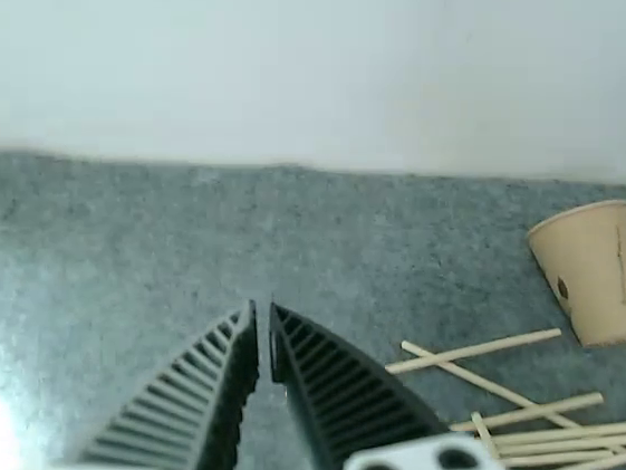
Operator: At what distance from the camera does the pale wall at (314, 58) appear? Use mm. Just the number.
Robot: 355
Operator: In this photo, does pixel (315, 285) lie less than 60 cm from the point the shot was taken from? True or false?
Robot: True
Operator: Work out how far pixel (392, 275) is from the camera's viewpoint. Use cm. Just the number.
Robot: 39.3
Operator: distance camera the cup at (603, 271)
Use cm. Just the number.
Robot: 32.6
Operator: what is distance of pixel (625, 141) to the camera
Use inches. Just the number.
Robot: 15.4
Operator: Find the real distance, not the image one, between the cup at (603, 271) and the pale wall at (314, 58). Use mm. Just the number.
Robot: 239
